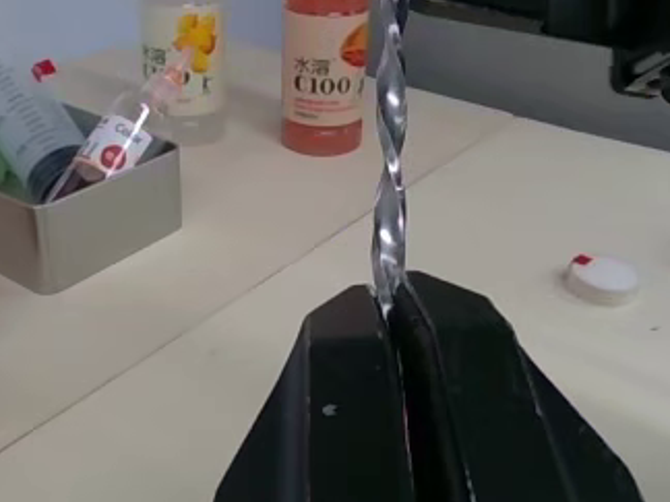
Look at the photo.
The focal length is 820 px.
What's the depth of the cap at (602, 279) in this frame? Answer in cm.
The cap at (602, 279) sits about 45.6 centimeters away.
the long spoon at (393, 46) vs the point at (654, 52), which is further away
The point at (654, 52), by depth.
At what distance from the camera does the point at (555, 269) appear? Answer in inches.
Estimated at 19.0 inches.
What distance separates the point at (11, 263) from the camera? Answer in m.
It's roughly 0.434 meters from the lens.
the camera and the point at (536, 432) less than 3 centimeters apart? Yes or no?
no
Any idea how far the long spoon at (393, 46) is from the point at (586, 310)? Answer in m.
Around 0.366 meters.
